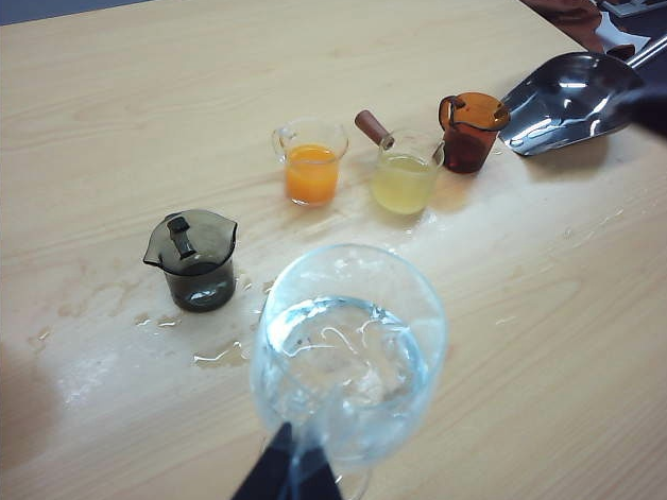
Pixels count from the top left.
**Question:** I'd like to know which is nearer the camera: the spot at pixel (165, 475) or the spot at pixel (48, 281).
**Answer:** spot at pixel (165, 475)

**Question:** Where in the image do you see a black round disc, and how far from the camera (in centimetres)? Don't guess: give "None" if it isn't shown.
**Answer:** None

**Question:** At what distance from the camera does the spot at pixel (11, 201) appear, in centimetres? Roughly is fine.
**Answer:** 43

